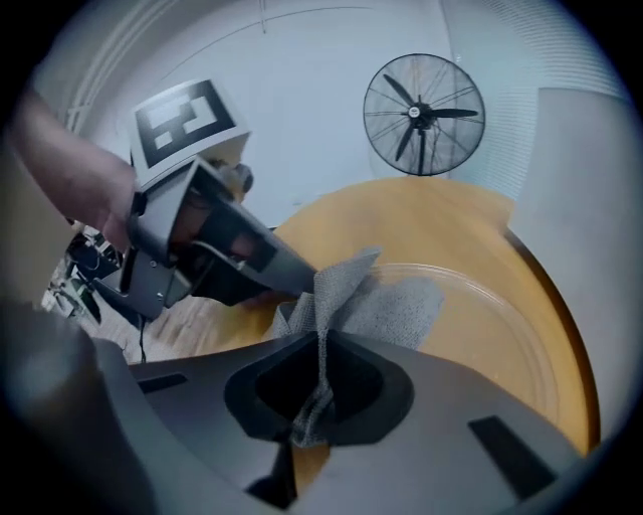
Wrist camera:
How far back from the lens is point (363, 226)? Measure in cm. 24.2cm
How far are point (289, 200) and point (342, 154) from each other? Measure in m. 0.655m
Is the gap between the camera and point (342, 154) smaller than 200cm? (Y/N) Y
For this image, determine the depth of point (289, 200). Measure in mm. 1443mm
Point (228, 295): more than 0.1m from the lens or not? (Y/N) Y
